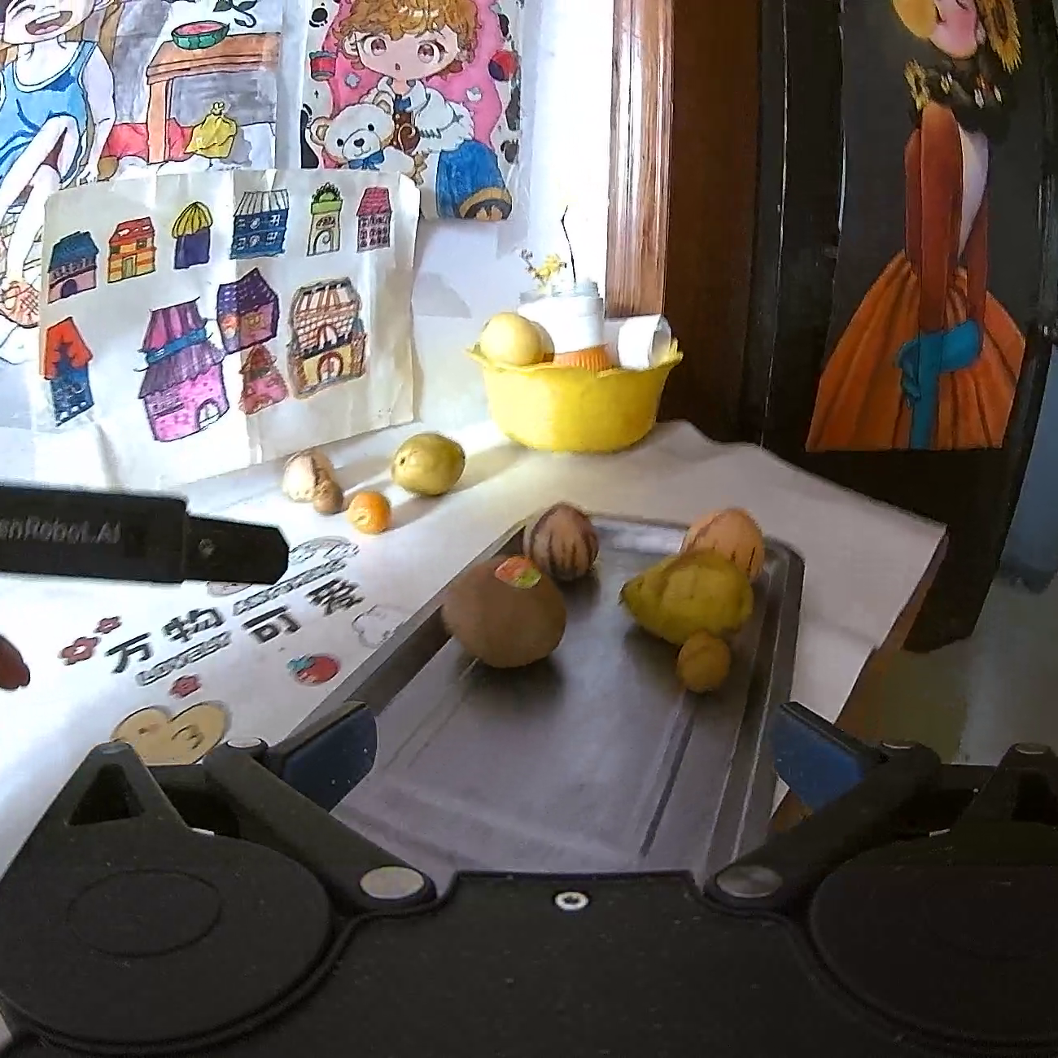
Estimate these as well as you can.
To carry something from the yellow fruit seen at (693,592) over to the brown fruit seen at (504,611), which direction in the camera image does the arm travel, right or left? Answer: left
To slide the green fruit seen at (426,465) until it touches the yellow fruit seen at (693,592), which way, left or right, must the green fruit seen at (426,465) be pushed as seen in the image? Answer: right
